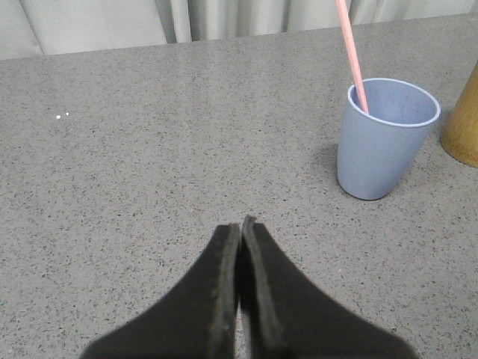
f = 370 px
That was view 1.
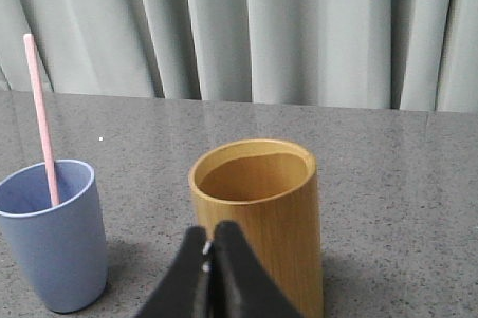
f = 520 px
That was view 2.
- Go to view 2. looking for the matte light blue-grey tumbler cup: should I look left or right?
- Left
